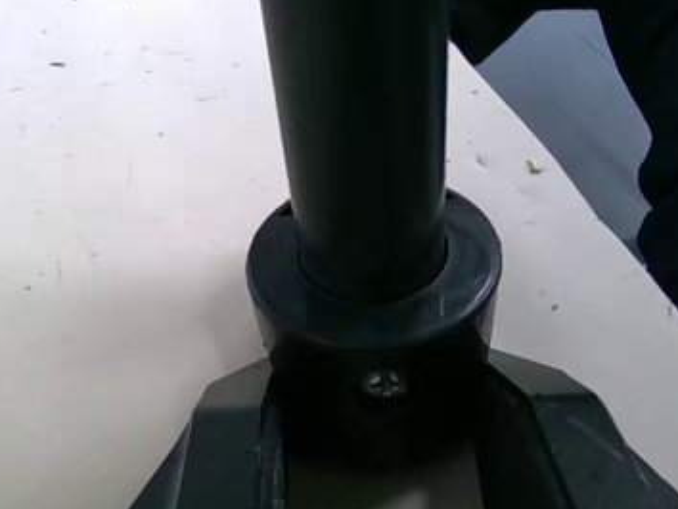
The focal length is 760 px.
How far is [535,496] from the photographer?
2.75 inches

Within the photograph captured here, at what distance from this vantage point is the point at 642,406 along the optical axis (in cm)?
9.6

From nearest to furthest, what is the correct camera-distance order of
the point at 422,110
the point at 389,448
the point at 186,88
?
the point at 422,110
the point at 389,448
the point at 186,88

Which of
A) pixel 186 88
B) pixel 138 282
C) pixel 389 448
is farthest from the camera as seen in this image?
pixel 186 88

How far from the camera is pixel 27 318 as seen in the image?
10.6 cm

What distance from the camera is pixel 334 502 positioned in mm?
92

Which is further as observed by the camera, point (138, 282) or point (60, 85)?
point (60, 85)

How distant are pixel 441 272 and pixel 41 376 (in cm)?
5.6

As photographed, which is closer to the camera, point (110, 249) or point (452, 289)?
point (452, 289)

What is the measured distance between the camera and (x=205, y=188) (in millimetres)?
124

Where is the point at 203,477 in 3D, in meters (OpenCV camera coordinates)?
(-0.012, 0.020, 0.067)

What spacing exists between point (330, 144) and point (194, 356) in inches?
1.73

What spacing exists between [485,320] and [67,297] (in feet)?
0.20

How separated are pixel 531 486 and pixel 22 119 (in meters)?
0.11

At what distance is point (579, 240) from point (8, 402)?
0.280 feet

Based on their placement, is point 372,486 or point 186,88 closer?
point 372,486

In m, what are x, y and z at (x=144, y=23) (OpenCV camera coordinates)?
(-0.040, -0.047, 0.154)

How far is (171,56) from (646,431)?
4.23 inches

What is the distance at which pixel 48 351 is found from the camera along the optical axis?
10.2 cm

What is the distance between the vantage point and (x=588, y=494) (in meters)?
0.07

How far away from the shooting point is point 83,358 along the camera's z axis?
101 mm

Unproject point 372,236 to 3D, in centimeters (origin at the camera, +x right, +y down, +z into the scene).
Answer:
(0.3, -0.2, 7.5)

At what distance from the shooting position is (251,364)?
0.09 meters
